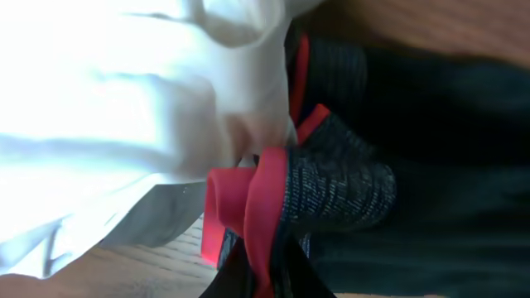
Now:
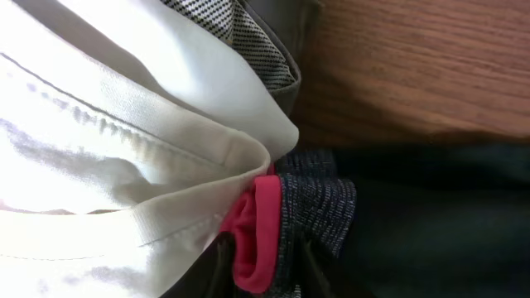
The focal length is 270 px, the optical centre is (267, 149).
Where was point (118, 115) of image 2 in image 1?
out of view
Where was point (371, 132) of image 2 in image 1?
[400, 35]
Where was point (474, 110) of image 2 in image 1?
[503, 24]
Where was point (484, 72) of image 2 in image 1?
out of view
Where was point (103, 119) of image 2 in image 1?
out of view
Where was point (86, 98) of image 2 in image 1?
out of view
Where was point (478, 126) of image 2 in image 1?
[503, 40]
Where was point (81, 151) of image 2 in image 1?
out of view
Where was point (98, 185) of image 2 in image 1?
out of view
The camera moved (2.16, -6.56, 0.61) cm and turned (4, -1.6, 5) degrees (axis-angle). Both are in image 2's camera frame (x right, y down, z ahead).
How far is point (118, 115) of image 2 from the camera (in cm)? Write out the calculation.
Same point in image 1: out of view, so can't triangulate
Depth by eye: about 7.9 cm
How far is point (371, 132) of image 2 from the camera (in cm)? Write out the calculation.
Same point in image 1: (400, 35)
Lens distortion: small
With the camera's turn undone = (400, 35) rotated by (-4, 1.6, -5) degrees = (396, 44)
Parallax in y = 44 - 132 = -88 px
Pixels from centre = 44 - 149 = -105 px
Depth = (focal length * move down - pixels from centre * move ahead) / parallax = (270 * (-6.56) - (-105) * 0.61) / (-88) = (-1771.2 - (-64.05)) / (-88) = -1707.15 / (-88) = 19.4 cm
